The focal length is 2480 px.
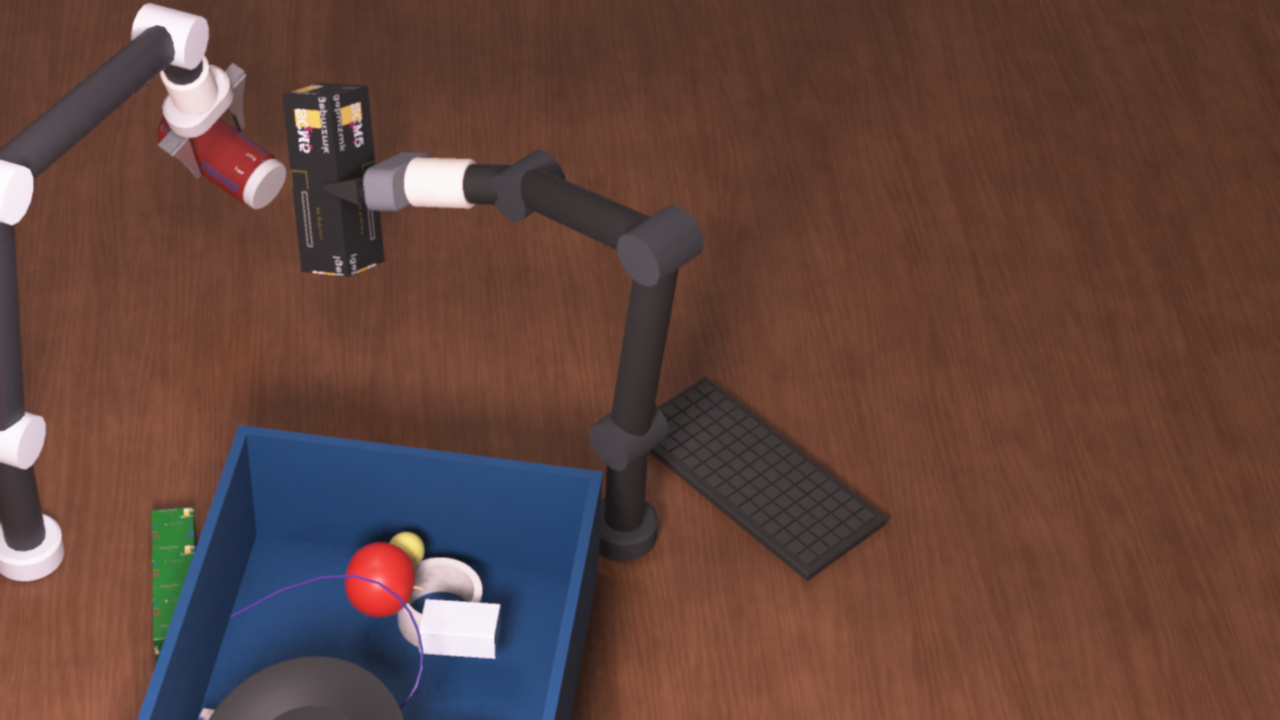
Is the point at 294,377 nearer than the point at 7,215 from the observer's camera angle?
No

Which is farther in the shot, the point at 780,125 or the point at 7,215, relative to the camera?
the point at 780,125

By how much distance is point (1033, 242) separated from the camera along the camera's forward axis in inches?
126.36

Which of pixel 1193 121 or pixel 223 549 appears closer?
pixel 223 549

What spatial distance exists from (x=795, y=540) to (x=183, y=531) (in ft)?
2.252

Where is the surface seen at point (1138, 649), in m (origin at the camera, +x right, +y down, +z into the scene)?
(0.552, 0.321, 2.743)

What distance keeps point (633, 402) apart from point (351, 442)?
1.026 feet

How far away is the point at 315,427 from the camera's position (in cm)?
292.5

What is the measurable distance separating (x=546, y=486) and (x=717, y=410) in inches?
13.50

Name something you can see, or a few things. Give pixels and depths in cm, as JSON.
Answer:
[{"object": "box", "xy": [329, 158], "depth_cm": 282.7}]

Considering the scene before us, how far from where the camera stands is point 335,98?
2811 mm

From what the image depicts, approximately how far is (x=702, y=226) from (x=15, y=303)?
998mm

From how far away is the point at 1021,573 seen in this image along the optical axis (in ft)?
9.229

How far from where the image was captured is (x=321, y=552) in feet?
9.142

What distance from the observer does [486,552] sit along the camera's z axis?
276.8cm

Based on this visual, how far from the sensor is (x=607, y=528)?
2787 mm

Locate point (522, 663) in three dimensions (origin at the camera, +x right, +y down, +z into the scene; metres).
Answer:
(-0.128, 0.329, 2.688)

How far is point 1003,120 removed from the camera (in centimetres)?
338.2
